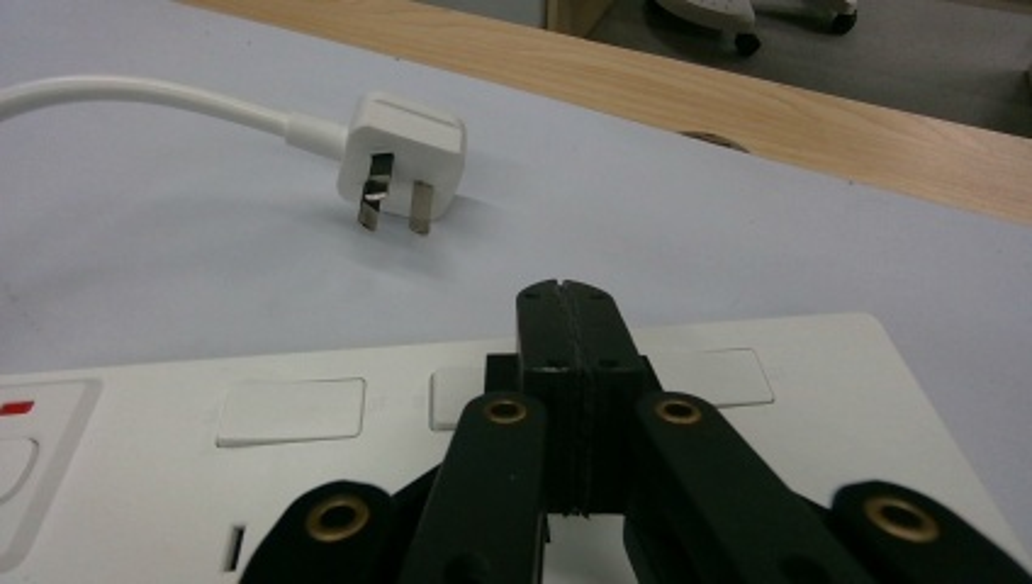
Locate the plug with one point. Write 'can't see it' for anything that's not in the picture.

(402,147)

